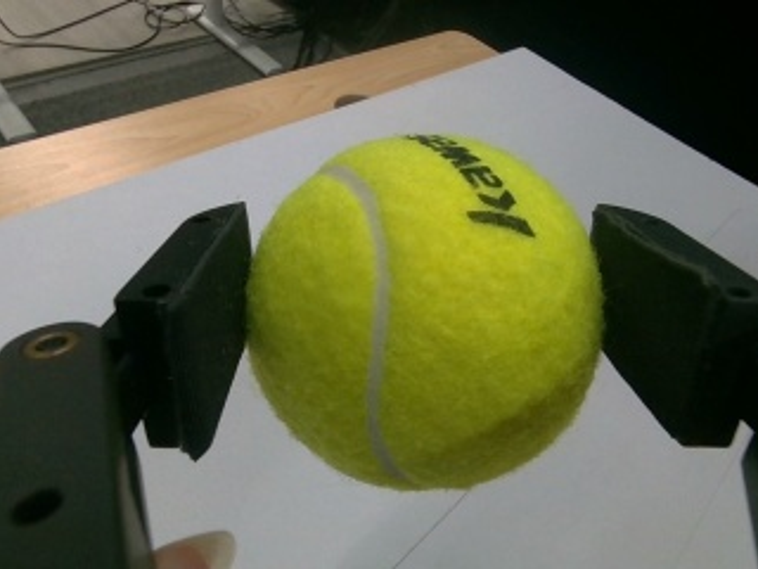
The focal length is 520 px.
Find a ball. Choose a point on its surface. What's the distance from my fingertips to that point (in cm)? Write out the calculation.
Where the fingertips would meet: pixel (408, 262), depth ≈ 10.8 cm
Ball: pixel (422, 311), depth ≈ 6.5 cm
Ahead = object depth − fingertip depth = 6.5 − 10.8 = -4.3 cm
Right of the fingertips ≈ 0.0 cm
Down from the fingertips ≈ 0.8 cm
Straight-line distance = √(ahead² + right² + down²) = √((-4.3)² + 0.0² + 0.8²) = 4.4 cm
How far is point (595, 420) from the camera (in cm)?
29.8
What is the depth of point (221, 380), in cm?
8.4
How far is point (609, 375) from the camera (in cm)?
32.1
